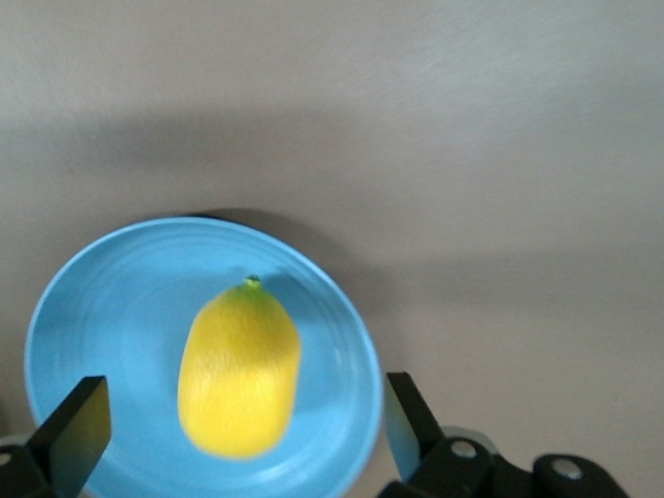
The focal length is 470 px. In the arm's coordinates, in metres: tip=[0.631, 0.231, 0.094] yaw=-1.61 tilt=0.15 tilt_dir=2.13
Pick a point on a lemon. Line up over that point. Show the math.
Lemon: at (239, 370)
Going straight down, the gripper lands at: (271, 305)
Gap right in the image ≈ -0.012 m
Gap up in the image ≈ -0.021 m
Image right, in the arm's axes = (cos(yaw), sin(yaw)) = (cos(-1.61), sin(-1.61)) = (-0.039, -0.999)
Image up, in the arm's axes = (-sin(yaw), cos(yaw)) = (0.999, -0.039)
Move = gap right × image right + gap up × image up = -0.012 × (-0.039, -0.999) + (-0.021) × (0.999, -0.039) = (-0.021, 0.013) m
Goal = tip + move = (0.631, 0.231) + (-0.021, 0.013) = (0.610, 0.244) m
Distance to move = √((-0.021)² + 0.013²) = 0.025 m
Lined up already (within 0.02 m)? 0.025 ≥ 0.02, so no
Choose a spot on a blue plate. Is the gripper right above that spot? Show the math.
Blue plate: at (106, 316)
Going straight down, the gripper lands at: (271, 305)
Gap right in the image ≈ -0.100 m
Gap up in the image ≈ -0.021 m
Image right, in the arm's axes = (cos(yaw), sin(yaw)) = (cos(-1.61), sin(-1.61)) = (-0.039, -0.999)
Image up, in the arm's axes = (-sin(yaw), cos(yaw)) = (0.999, -0.039)
Move = gap right × image right + gap up × image up = -0.100 × (-0.039, -0.999) + (-0.021) × (0.999, -0.039) = (-0.017, 0.101) m
Goal = tip + move = (0.631, 0.231) + (-0.017, 0.101) = (0.614, 0.332) m
Distance to move = √((-0.017)² + 0.101²) = 0.102 m
Lined up (within 0.02 m)? 0.102 ≥ 0.02, so no
